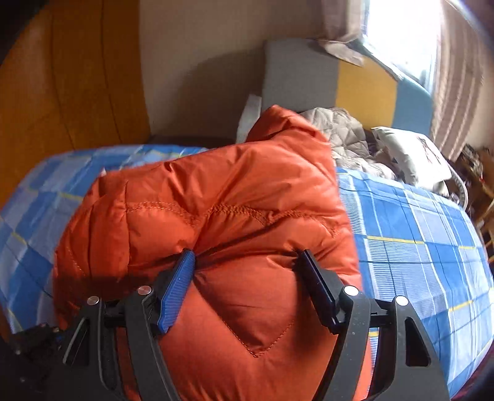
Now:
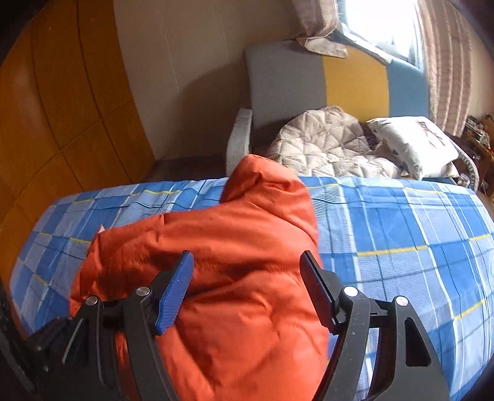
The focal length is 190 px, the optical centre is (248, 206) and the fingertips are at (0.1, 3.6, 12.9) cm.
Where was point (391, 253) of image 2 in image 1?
[395, 241]
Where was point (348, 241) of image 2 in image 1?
[359, 224]
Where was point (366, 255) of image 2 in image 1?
[374, 239]
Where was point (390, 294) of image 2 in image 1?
[396, 276]
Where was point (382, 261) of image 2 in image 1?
[387, 247]
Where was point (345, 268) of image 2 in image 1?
[357, 247]
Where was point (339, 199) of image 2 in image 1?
[350, 187]
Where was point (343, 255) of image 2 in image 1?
[355, 235]
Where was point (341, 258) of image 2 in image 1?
[354, 238]
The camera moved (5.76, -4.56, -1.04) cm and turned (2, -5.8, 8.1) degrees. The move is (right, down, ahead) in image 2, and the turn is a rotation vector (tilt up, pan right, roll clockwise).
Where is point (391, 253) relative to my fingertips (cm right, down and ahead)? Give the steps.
Match in image 1: (395, 241)
Lens distortion: too large to triangulate
Estimated depth ≈ 24.1 cm
Right of the camera ≈ 23.7 cm
Down from the camera ≈ 7.7 cm
Offset = (right, down, depth) − fingertips = (23.7, 7.7, 24.1) − (0.1, 3.6, 12.9) = (23.6, 4.1, 11.2) cm
Would the fingertips close on that exact spot? no
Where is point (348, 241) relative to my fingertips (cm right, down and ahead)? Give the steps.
Match in image 1: (359, 224)
Lens distortion: too large to triangulate
Estimated depth ≈ 27.0 cm
Right of the camera ≈ 16.1 cm
Down from the camera ≈ 5.7 cm
Offset = (right, down, depth) − fingertips = (16.1, 5.7, 27.0) − (0.1, 3.6, 12.9) = (16.0, 2.1, 14.1) cm
Would the fingertips close on that exact spot? no
